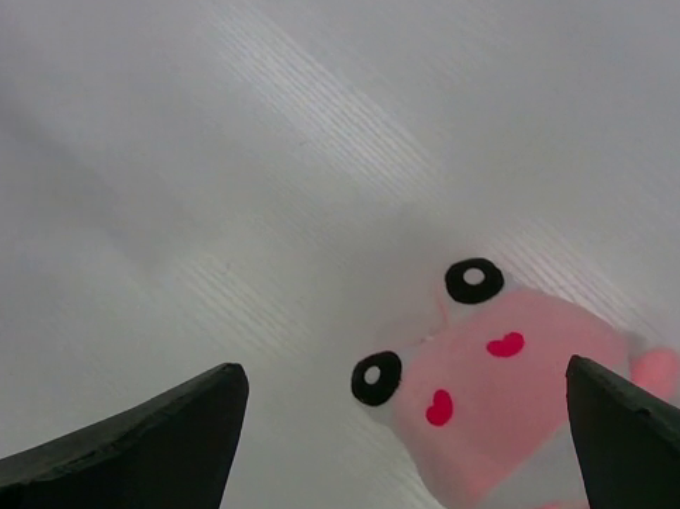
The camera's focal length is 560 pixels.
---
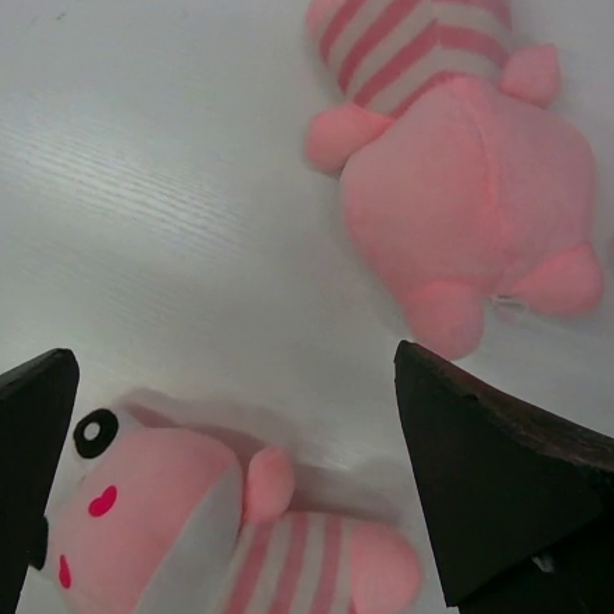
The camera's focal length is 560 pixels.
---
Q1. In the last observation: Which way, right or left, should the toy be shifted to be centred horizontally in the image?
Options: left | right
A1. left

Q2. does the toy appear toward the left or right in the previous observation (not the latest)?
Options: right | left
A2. right

